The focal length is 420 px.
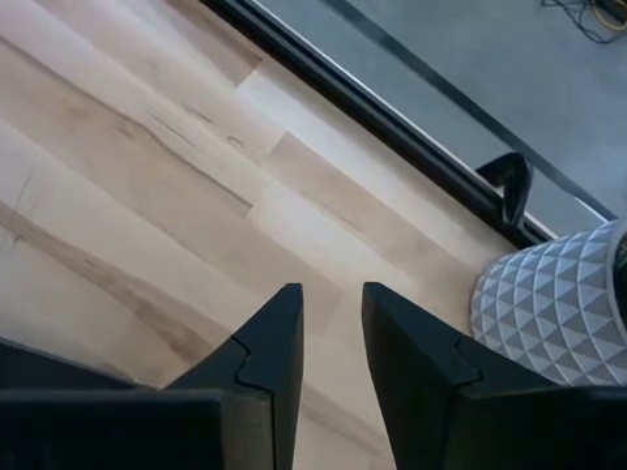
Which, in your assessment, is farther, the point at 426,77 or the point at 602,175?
the point at 602,175

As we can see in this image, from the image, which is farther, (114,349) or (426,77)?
(426,77)

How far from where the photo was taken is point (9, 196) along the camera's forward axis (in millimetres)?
269

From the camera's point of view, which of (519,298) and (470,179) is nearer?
(519,298)

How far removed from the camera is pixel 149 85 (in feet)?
1.07

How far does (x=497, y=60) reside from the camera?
1.88 metres

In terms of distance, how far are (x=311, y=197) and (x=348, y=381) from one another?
0.15 meters

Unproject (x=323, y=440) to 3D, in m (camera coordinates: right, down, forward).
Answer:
(0.007, 0.145, 0.299)

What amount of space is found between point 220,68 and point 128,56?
7.2cm

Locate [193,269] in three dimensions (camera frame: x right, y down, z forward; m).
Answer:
(-0.085, 0.024, 0.299)

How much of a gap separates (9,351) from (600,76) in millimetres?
2612

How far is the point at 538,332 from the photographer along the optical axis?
0.30m

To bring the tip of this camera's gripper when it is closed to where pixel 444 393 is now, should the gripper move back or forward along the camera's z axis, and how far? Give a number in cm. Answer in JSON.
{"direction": "back", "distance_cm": 4.6}

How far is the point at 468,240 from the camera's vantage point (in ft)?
1.31

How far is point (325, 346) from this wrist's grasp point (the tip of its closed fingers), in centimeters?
22.0

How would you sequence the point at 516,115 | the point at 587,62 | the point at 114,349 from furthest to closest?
1. the point at 587,62
2. the point at 516,115
3. the point at 114,349

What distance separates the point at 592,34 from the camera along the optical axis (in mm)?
2195

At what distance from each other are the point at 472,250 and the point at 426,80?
4.823 feet

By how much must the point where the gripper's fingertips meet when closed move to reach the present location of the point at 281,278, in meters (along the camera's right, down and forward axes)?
(-0.032, 0.015, 0.212)

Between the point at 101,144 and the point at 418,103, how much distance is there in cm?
151.3

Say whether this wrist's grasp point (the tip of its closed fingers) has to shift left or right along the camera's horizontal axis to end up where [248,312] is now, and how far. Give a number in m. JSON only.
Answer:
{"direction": "left", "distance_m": 0.054}

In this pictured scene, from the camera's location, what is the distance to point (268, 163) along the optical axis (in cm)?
34.4

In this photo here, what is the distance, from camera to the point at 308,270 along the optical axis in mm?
331

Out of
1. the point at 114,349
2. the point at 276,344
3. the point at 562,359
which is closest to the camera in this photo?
the point at 276,344

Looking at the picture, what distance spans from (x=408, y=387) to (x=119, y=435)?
0.182 feet

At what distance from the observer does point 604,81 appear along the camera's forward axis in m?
2.12

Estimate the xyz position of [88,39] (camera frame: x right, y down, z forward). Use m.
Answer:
(-0.173, -0.150, 0.318)
